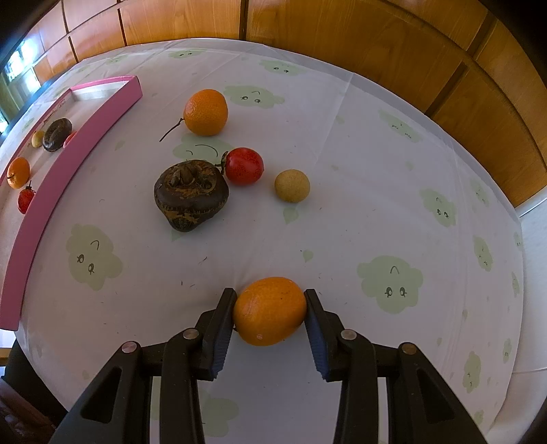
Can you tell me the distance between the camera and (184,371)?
5.6 centimetres

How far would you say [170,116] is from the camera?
0.169 m

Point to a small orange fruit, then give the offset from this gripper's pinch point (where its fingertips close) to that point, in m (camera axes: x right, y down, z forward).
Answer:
(269, 311), offset (-0.001, -0.001, -0.032)

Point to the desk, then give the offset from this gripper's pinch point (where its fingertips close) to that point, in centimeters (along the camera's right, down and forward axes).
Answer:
(342, 154), offset (6.7, -11.5, 4.8)

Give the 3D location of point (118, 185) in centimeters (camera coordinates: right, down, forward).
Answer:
(-12.5, -4.3, 13.7)

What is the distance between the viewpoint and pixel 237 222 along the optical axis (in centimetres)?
14.1

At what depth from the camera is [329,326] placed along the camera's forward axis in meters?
0.086

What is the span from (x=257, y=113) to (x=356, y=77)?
0.216 metres

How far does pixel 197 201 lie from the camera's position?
11.9 centimetres

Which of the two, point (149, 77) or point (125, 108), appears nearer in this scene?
point (125, 108)

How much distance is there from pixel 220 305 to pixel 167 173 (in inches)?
3.50

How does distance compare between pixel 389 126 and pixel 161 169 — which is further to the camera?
pixel 389 126

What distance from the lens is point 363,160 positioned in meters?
0.179

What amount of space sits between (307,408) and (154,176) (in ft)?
0.669

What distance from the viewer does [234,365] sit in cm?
10.9

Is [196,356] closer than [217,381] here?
Yes

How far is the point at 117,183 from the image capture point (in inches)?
5.43

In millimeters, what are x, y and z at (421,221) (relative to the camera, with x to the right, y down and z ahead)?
(148, -16, 165)

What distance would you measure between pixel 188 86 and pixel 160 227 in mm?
187
